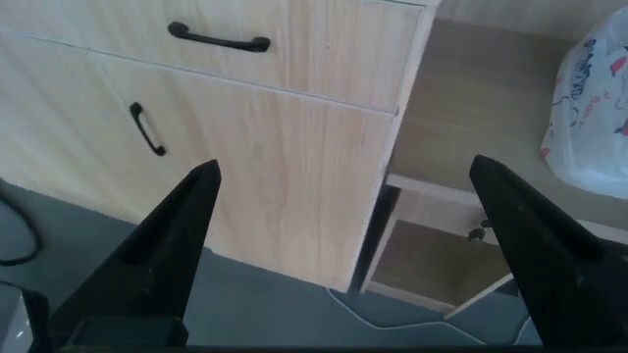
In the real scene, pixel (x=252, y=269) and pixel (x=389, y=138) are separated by 868 mm, point to point.
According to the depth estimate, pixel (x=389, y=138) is 431 mm from the camera.
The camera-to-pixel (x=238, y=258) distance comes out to 1034 mm.
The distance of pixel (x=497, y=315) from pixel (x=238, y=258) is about 870 mm.
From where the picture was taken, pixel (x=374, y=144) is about 446 mm away.
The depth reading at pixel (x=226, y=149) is 562 mm.
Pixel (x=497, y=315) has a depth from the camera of 1066 mm.
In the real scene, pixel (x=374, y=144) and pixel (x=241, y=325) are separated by 853 mm, point to point.
